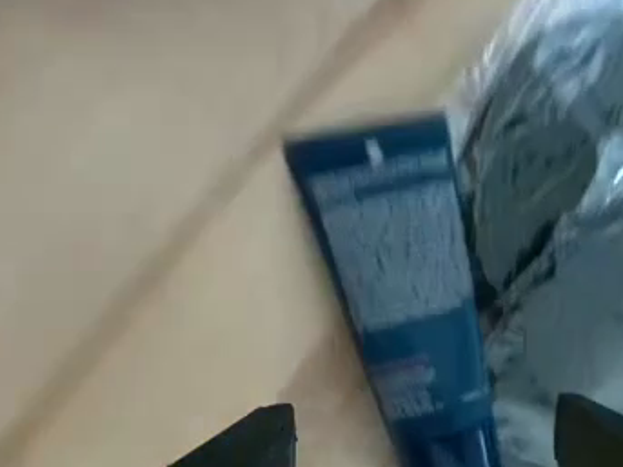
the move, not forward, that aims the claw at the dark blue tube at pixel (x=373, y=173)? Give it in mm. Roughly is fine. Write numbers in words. Left by nine millimetres; up by thirty-seven millimetres
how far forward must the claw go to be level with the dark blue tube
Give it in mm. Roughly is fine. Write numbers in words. Sixty-three millimetres
